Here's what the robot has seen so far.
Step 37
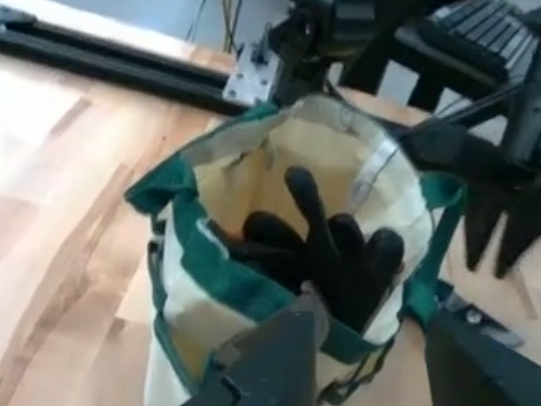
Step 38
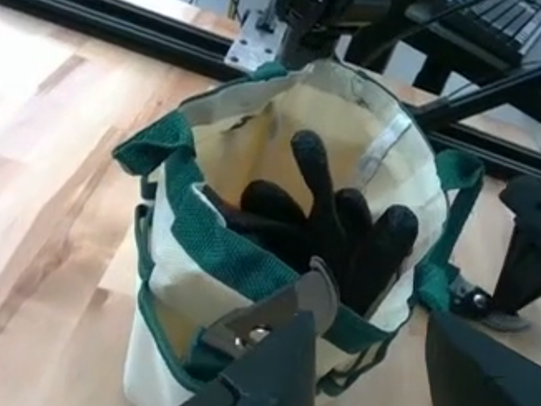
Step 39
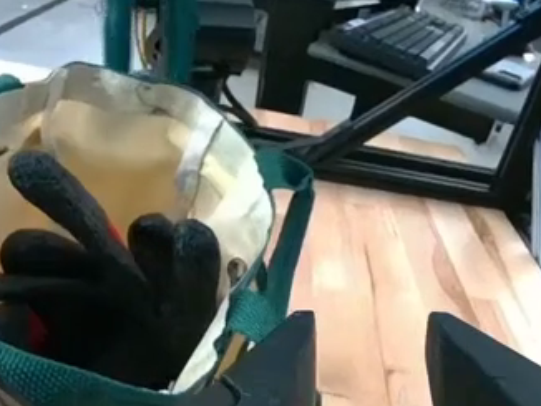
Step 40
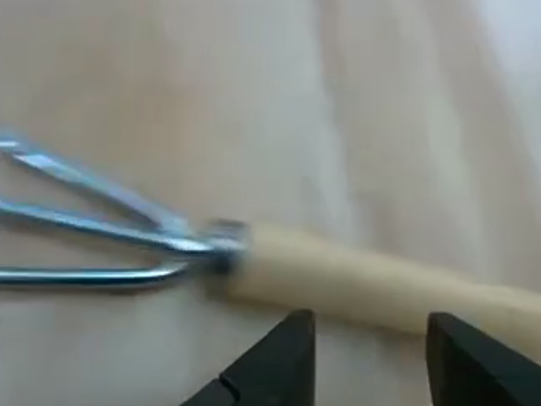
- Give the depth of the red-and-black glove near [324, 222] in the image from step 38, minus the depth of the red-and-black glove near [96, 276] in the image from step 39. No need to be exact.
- 0.07 m
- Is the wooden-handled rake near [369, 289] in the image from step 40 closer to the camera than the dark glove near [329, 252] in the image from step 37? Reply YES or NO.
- YES
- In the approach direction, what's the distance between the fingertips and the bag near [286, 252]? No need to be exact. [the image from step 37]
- 0.16 m
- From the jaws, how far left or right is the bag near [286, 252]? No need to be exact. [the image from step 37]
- left: 0.03 m
